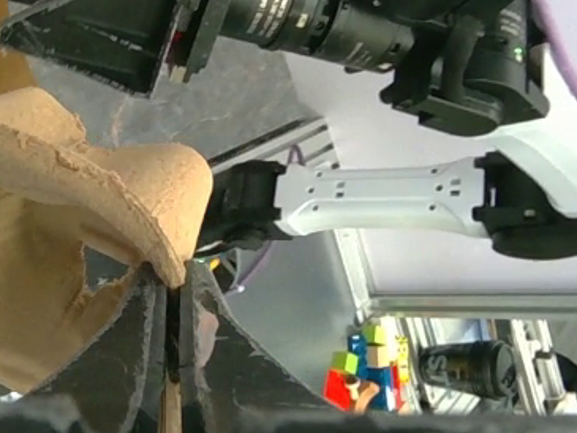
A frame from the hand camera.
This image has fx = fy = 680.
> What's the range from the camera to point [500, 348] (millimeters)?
1100 millimeters
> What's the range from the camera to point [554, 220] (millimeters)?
571 millimeters
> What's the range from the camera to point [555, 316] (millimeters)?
919 millimeters
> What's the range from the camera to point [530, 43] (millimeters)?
407 millimeters
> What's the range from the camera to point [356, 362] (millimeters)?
1011 millimeters
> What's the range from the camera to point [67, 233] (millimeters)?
158 millimeters
